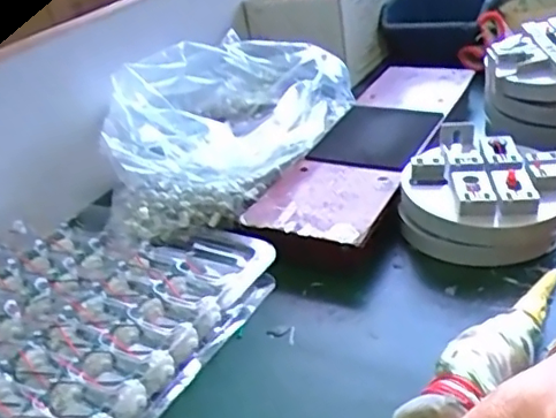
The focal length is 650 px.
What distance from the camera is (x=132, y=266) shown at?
15.83 inches

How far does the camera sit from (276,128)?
1.606 ft

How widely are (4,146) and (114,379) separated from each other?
33.2 cm

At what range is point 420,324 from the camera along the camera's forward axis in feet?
1.167

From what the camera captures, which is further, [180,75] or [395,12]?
[395,12]

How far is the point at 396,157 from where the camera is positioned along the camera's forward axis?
461mm

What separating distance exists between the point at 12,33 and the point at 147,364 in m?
0.979

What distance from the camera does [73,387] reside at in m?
0.322

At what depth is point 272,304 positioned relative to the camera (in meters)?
0.377

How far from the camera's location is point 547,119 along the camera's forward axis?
1.532 ft

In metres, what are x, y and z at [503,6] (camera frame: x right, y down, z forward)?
(0.244, -0.219, 0.705)

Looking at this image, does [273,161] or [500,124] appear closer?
[273,161]

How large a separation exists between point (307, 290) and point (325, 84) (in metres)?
0.225

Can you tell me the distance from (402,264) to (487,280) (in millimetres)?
51

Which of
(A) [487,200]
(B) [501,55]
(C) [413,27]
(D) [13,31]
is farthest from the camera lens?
(D) [13,31]

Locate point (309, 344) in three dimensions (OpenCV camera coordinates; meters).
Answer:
(0.017, 0.073, 0.353)

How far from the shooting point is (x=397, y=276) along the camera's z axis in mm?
393

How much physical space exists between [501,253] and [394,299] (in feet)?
0.223

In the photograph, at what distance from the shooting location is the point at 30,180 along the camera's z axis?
61.9 centimetres

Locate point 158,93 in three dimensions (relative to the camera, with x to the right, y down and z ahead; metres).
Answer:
(-0.098, -0.094, 0.534)

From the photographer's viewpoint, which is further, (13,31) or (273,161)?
(13,31)

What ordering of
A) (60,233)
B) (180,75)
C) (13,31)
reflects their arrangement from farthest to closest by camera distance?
(13,31)
(180,75)
(60,233)
